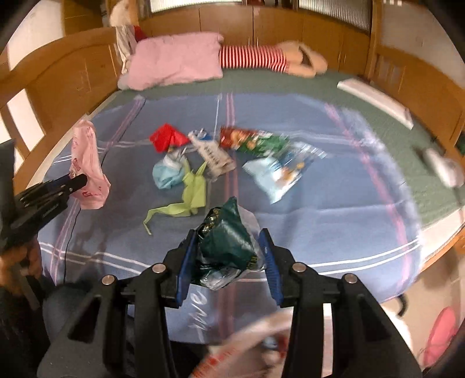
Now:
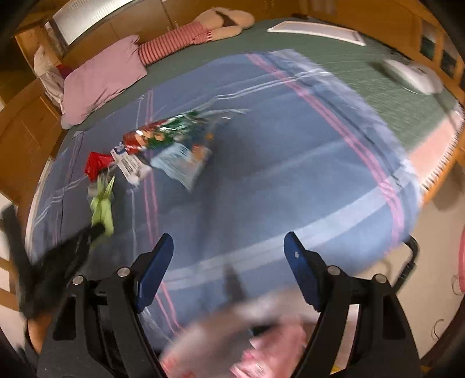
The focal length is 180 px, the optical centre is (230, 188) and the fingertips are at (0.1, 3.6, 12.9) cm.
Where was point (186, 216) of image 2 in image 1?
[268, 222]
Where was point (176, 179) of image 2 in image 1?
[265, 188]
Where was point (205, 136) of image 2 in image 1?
[296, 164]
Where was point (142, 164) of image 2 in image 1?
[231, 161]
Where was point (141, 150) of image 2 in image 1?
[232, 148]
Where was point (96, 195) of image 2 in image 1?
[186, 170]
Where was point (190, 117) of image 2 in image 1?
[283, 141]
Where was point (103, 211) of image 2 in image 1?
[195, 187]
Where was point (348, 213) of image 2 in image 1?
[378, 258]
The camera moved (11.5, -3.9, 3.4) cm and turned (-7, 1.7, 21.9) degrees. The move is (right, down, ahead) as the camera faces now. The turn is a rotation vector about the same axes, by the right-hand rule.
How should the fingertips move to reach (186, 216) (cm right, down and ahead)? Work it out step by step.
Same point in image 1: (268, 222)
Lens distortion: small
Corrected for the turn = (268, 222) rotated by (7, -1.7, -21.9) degrees = (268, 185)
Shift in x = 268 - 186 = 82 px
Pixels from centre = 268 - 230 = 38 px
Depth = (focal length * move right - pixels from centre * move ahead) / shift = (180 * 11.5 - 38 * 3.4) / 82 = (2070 - 129.2) / 82 = 1940.8 / 82 = 23.7 cm
Right of the camera ≈ -6.1 cm
Down from the camera ≈ 3.8 cm
From the fingertips = (right, down, depth) - fingertips = (-6.1, 3.8, 23.7) - (0.1, 3.6, 12.9) = (-6.2, 0.2, 10.8) cm
Between the fingers? no
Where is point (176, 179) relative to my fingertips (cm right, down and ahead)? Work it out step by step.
Same point in image 1: (265, 188)
Lens distortion: small
Corrected for the turn = (265, 188) rotated by (7, -1.7, -21.9) degrees = (253, 154)
Shift in x = 253 - 176 = 77 px
Pixels from centre = 253 - 230 = 23 px
Depth = (focal length * move right - pixels from centre * move ahead) / shift = (180 * 11.5 - 23 * 3.4) / 77 = (2070 - 78.2) / 77 = 1991.8 / 77 = 25.9 cm
Right of the camera ≈ -8.0 cm
Down from the camera ≈ -1.4 cm
From the fingertips = (right, down, depth) - fingertips = (-8.0, -1.4, 25.9) - (0.1, 3.6, 12.9) = (-8.1, -5.0, 13.0) cm
Between the fingers? no
